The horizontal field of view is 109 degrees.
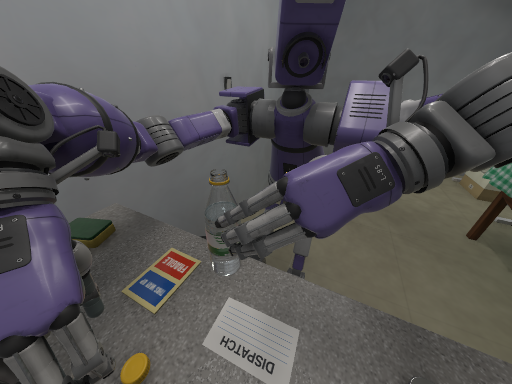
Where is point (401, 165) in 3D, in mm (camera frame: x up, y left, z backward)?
(21, -115, -145)

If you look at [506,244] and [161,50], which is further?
[506,244]

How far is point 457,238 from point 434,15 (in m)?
2.946

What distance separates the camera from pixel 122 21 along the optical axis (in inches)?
25.53

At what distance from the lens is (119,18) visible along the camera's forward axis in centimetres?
63.9

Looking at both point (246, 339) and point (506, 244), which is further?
point (506, 244)

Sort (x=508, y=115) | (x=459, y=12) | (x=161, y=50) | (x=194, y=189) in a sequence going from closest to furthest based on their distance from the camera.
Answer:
(x=508, y=115)
(x=161, y=50)
(x=194, y=189)
(x=459, y=12)

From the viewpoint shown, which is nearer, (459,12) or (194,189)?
(194,189)

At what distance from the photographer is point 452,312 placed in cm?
117.9

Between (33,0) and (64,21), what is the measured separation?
6.0 centimetres

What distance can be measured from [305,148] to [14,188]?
580mm

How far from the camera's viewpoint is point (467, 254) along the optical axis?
159.9 centimetres

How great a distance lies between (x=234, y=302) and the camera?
31.9cm

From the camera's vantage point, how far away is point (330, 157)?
15.8 centimetres

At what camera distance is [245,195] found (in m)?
1.959

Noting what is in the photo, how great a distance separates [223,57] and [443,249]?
2385 mm

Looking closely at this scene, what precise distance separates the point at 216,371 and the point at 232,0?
1654 mm

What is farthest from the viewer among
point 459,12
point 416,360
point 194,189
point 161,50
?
point 459,12

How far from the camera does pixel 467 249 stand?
1.649 m

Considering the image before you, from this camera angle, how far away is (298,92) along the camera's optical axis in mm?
487

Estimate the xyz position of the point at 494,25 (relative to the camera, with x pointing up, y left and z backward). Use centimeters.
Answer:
(209.3, -299.8, -229.6)

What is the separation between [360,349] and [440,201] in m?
3.048

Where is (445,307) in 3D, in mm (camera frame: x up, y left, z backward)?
(-762, -1250, -1205)
